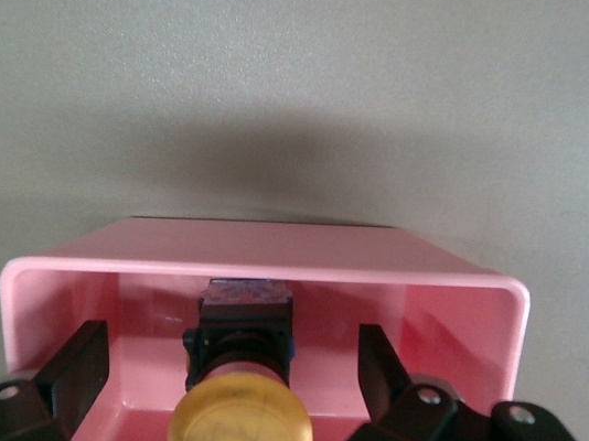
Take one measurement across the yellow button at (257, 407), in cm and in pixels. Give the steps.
Actual span: about 3.3 cm
Endpoints: (177, 407), (303, 407)
Span in pixels = 303 - 177 = 126 px
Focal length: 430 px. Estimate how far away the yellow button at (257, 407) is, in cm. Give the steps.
Depth = focal length * actual span / span in pixels = 430 * 3.3 / 126 = 11.3 cm
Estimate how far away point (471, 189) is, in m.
0.186
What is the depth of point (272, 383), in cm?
11.3
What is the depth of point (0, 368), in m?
0.198
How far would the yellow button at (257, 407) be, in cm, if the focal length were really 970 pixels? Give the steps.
Depth = focal length * actual span / span in pixels = 970 * 3.3 / 126 = 25.4 cm
